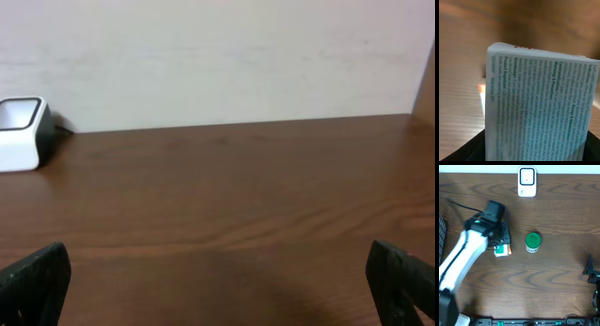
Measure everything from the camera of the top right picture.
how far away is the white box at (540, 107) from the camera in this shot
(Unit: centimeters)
6.4cm

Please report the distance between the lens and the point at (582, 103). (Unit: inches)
2.5in

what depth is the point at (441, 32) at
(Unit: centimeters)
19.2cm

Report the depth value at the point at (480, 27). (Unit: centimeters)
19.5cm

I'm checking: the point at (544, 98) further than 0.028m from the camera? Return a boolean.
true

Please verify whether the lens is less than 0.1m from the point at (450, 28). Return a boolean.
false

